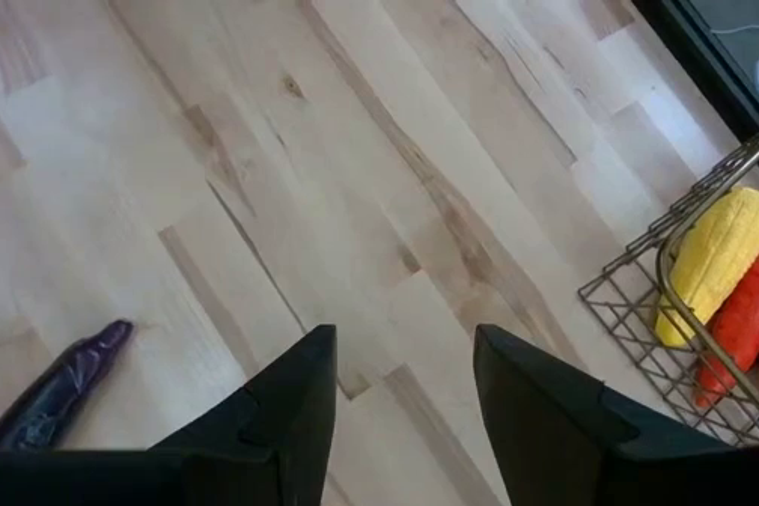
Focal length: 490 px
Along the image's horizontal, which way should someone push the yellow corn cob to move it toward the dark purple eggplant, right or left? -> left
If a scanner read the photo column by column starting from the left, which would it reach first: the yellow corn cob or the dark purple eggplant? -> the dark purple eggplant
In OpenGL-style texture coordinates with v = 0 at the bottom of the image, which has the smaller v, the yellow corn cob or the dark purple eggplant? -> the dark purple eggplant
